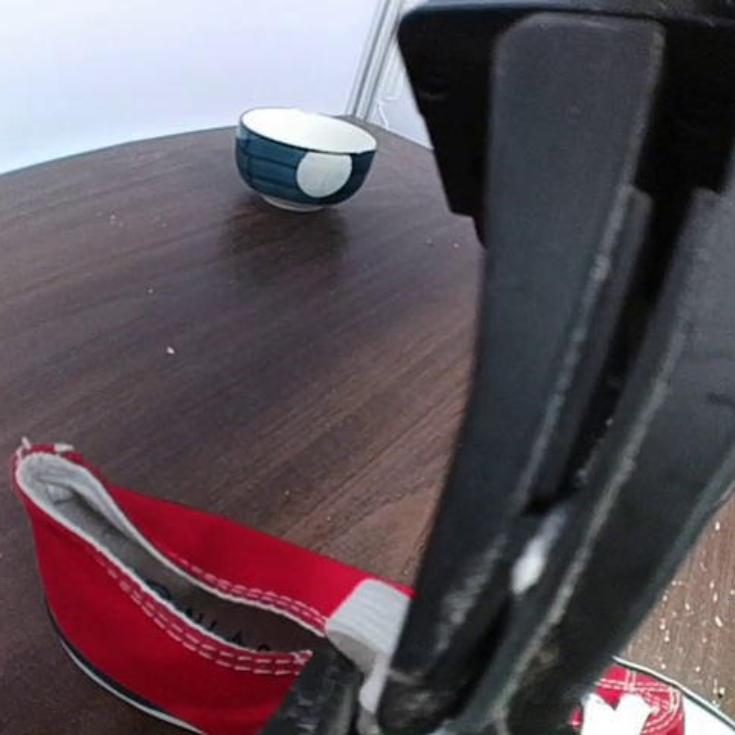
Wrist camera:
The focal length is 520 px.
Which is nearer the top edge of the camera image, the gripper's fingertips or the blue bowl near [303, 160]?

The blue bowl near [303, 160].

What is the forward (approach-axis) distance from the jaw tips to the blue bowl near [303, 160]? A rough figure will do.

Roughly 12 inches.

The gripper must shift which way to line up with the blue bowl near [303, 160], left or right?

Left!

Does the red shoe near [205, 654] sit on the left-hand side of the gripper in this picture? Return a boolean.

True

